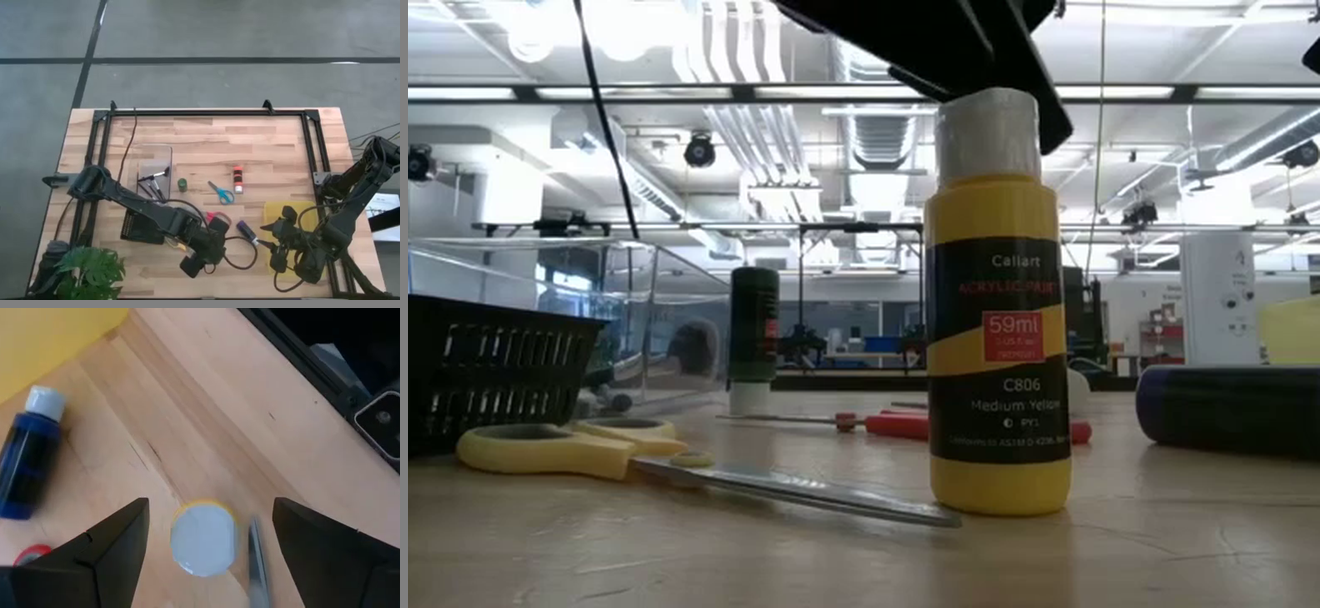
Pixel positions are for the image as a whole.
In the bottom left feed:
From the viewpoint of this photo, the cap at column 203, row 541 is 0.10 m away.
